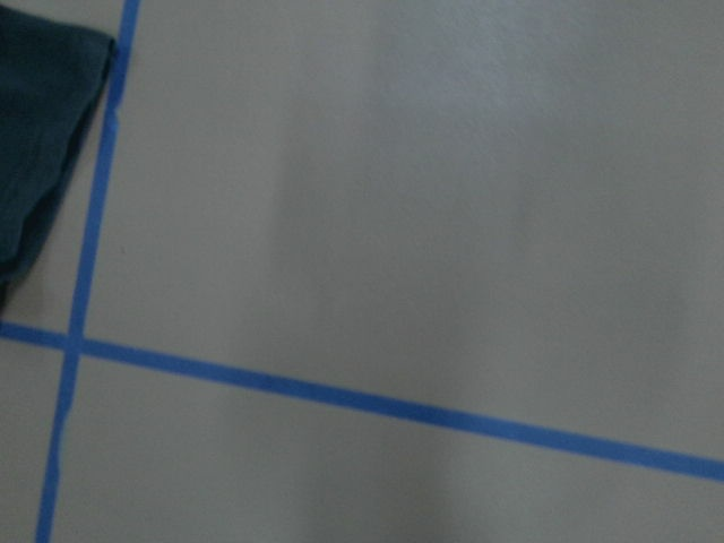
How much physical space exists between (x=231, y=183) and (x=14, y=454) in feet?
0.681

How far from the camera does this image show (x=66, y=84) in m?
0.311

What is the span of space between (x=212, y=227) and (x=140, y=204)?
0.046 metres

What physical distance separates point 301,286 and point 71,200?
149 mm

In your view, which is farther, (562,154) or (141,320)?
(141,320)

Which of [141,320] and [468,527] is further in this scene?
[141,320]

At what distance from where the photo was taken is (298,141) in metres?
0.294

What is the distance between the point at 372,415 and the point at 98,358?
0.163m

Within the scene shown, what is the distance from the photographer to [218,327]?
0.297 m

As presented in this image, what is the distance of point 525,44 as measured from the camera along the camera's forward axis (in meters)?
0.280

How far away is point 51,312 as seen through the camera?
31.0 cm

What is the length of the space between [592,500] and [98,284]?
0.975 ft

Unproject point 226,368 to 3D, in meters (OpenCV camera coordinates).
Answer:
(-0.077, 0.056, 0.295)

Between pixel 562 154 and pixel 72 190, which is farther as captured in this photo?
pixel 72 190

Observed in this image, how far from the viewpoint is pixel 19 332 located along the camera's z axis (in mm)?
312

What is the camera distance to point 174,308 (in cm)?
30.0

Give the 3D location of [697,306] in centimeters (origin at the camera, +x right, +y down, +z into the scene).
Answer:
(17.0, 1.8, 26.6)

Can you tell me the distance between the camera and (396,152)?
11.30 inches

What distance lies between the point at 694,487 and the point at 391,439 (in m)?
0.154

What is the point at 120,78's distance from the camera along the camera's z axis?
12.20 inches

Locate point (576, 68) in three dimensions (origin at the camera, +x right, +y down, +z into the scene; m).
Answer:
(0.113, -0.107, 0.277)
